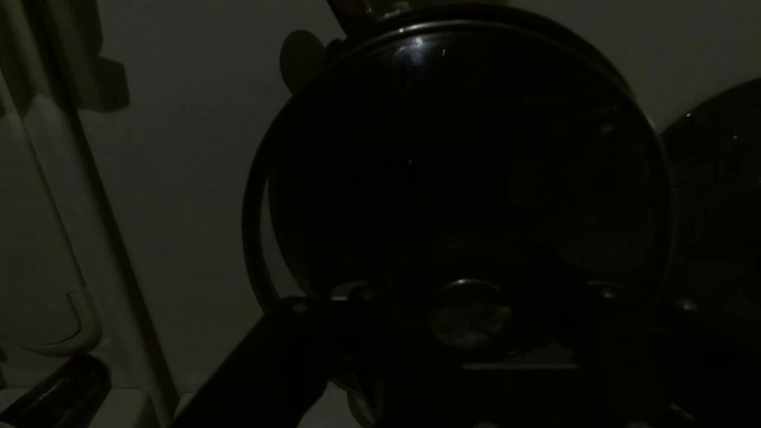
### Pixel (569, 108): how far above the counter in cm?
Its height is 15 centimetres.

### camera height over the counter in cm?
It's 32 centimetres up.

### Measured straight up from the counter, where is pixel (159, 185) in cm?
It's 0 centimetres up.

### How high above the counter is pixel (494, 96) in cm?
It's 15 centimetres up.

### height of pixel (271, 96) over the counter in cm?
It's 0 centimetres up.

